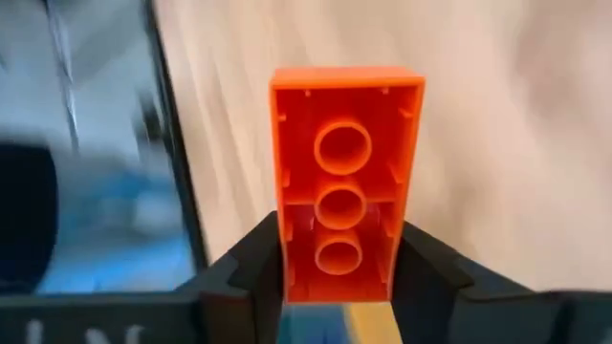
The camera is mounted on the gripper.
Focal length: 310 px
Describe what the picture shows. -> A black gripper holds an orange-red toy brick with its hollow underside facing the camera, above a blurry light wood-like surface.
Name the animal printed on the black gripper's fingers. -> No animal is printed on them.
What's the z-distance of the point at 431,14 from the camera? -> It's 33.6 centimetres away.
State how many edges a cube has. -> A cube has 12 edges.
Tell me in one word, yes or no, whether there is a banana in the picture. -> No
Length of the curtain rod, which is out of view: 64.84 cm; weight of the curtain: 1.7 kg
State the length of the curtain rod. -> The curtain rod is 64.84 cm long.
